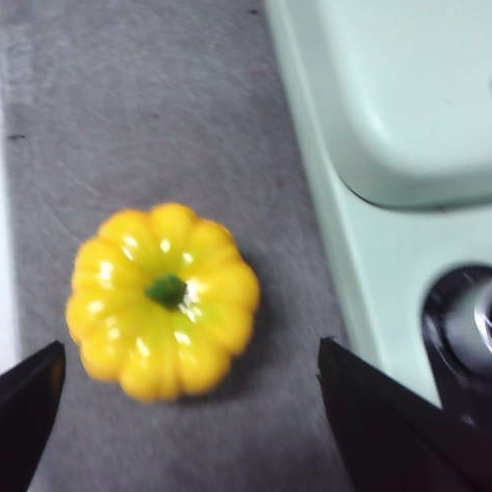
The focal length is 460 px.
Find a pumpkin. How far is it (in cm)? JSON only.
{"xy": [164, 297], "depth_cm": 17.1}
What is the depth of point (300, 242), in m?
0.24
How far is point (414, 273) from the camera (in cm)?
18.1
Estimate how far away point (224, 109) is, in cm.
26.3
